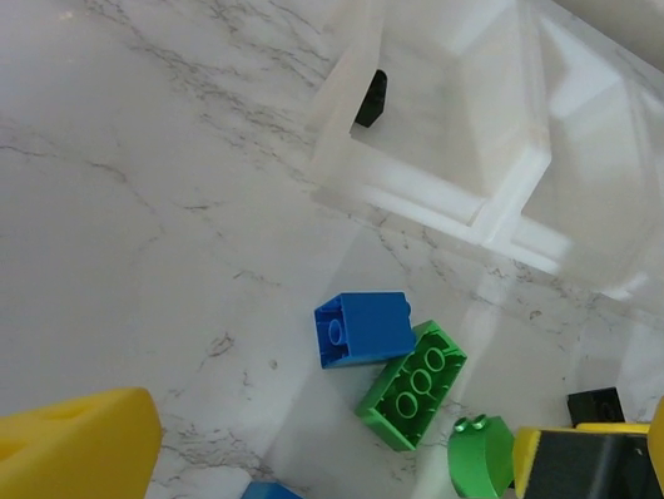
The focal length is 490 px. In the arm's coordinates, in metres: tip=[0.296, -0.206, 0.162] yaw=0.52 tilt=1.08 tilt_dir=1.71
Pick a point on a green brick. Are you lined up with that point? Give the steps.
Green brick: at (399, 406)
Going straight down, the gripper lands at: (202, 456)
Error right in the picture ≈ 0.093 m
Error up in the picture ≈ 0.029 m
Picture right, in the arm's axes = (cos(yaw), sin(yaw)) = (cos(0.52), sin(0.52)) = (0.868, 0.497)
Picture up, in the arm's axes = (-sin(yaw), cos(yaw)) = (-0.497, 0.868)
Move = error right × picture right + error up × picture up = 0.093 × (0.868, 0.497) + 0.029 × (-0.497, 0.868) = (0.066, 0.071) m
Goal = tip + move = (0.296, -0.206) + (0.066, 0.071) = (0.362, -0.135) m
Distance to move = √(0.066² + 0.071²) = 0.097 m
Lined up (within 0.02 m)? 0.097 ≥ 0.02, so no
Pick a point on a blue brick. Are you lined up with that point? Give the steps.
Blue brick: at (363, 327)
Going straight down, the gripper lands at: (202, 456)
Error right in the picture ≈ 0.058 m
Error up in the picture ≈ 0.060 m
Picture right, in the arm's axes = (cos(yaw), sin(yaw)) = (cos(0.52), sin(0.52)) = (0.868, 0.497)
Picture up, in the arm's axes = (-sin(yaw), cos(yaw)) = (-0.497, 0.868)
Move = error right × picture right + error up × picture up = 0.058 × (0.868, 0.497) + 0.060 × (-0.497, 0.868) = (0.021, 0.081) m
Goal = tip + move = (0.296, -0.206) + (0.021, 0.081) = (0.317, -0.125) m
Distance to move = √(0.021² + 0.081²) = 0.084 m
Lined up (within 0.02 m)? 0.084 ≥ 0.02, so no
